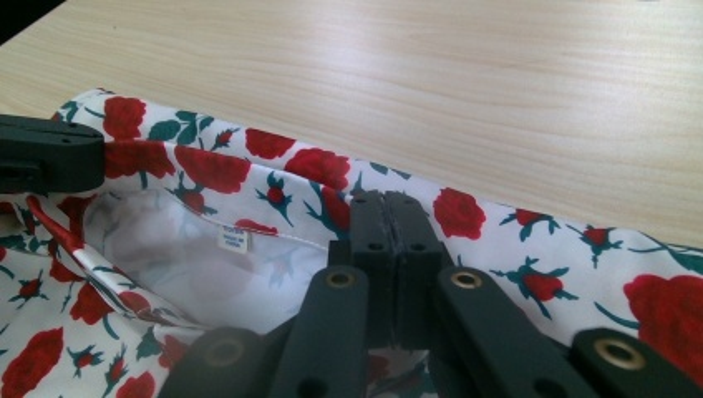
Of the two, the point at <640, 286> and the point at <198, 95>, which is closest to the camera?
point at <640, 286>
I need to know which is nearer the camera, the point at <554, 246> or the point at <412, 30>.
point at <554, 246>
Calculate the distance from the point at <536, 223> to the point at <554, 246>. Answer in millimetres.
14
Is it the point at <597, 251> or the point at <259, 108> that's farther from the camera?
point at <259, 108>
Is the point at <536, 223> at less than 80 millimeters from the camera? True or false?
false
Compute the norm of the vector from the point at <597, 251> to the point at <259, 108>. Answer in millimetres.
206
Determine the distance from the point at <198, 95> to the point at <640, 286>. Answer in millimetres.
276
